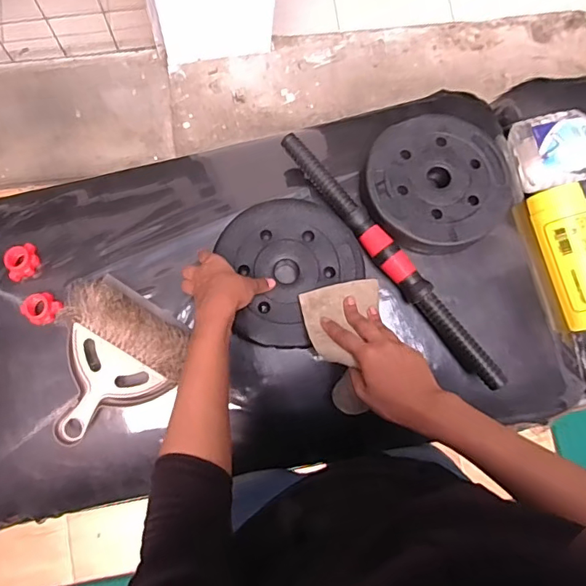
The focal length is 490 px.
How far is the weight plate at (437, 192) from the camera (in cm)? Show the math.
Edges: (361, 183), (512, 183)
True span ≈ 18.8 cm
Span in the image = 512 − 361 = 151 px
Depth = focal length × true span / span in the image = 490 × 18.8 / 151 = 61.0 cm
